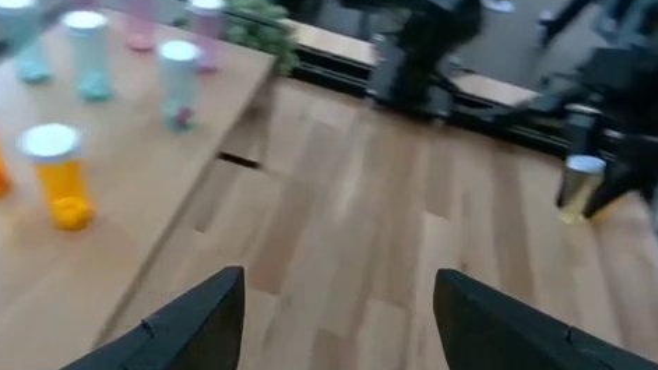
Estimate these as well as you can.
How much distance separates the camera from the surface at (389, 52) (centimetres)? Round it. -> 77 cm
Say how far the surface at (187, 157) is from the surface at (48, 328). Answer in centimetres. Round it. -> 15 cm
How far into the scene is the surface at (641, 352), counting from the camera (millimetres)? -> 471 mm
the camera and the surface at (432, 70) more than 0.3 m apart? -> Yep
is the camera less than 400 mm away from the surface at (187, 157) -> Yep
